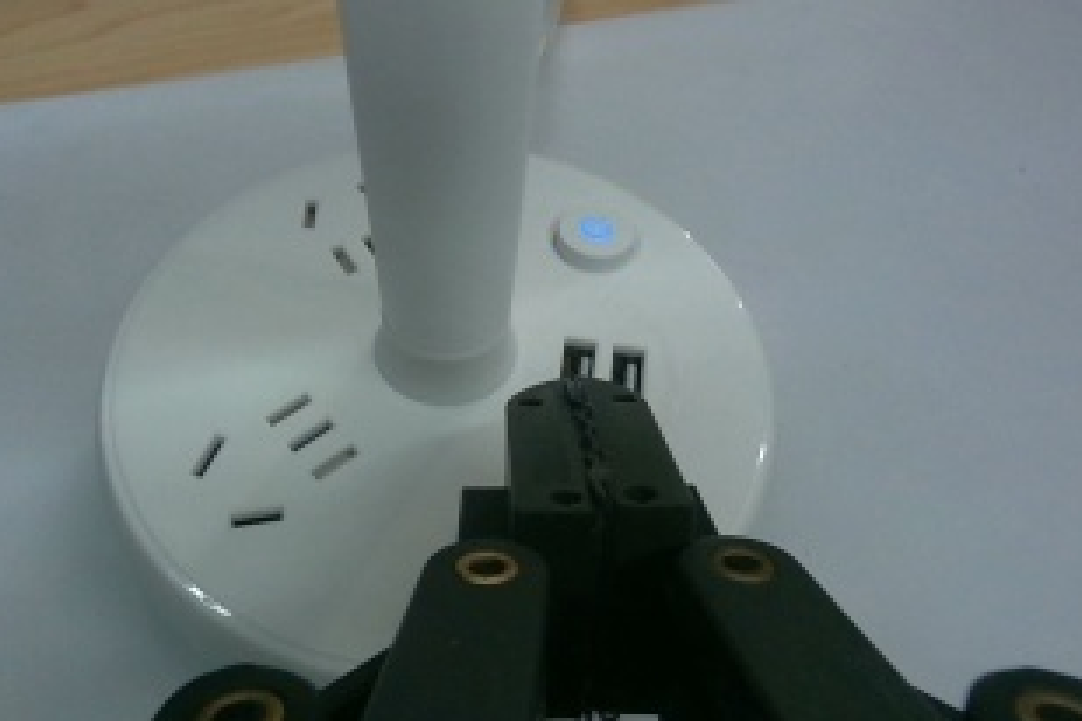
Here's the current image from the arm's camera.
To be placed on the USB port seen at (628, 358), does the button have to go down or up in the frame?
down
Is the button narrow enough for a parallel gripper with a 3 centimeters stroke? Reply YES or NO.
YES
